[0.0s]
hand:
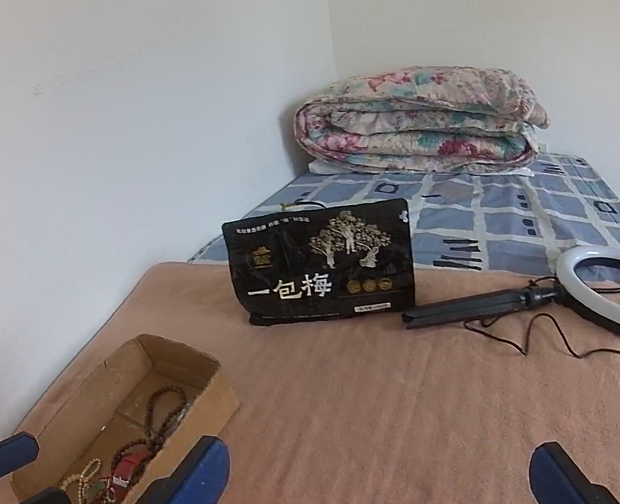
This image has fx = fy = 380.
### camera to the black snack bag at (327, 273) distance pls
approx. 18.9 in

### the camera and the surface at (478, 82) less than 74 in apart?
yes

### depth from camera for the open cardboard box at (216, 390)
approx. 13.7 in

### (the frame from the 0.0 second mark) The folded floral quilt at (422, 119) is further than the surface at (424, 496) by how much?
approx. 30.3 in

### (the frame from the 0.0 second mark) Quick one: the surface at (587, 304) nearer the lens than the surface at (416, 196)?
yes

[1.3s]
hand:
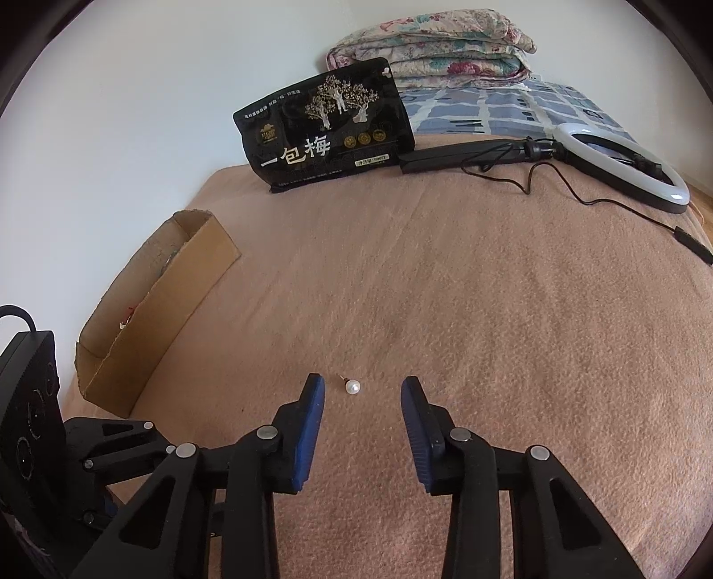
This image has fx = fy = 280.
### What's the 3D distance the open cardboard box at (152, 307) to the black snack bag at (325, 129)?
approx. 11.8 in

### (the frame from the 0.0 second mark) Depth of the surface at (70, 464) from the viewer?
approx. 13.1 in

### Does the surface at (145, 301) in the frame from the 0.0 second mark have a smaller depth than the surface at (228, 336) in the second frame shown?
no

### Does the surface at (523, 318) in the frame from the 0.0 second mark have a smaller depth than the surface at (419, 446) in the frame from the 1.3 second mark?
no

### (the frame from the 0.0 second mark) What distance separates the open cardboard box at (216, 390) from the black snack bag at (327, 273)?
approx. 8.0 in

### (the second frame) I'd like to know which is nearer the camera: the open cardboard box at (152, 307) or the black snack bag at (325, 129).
the open cardboard box

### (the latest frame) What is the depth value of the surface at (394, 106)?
approx. 10.5 in

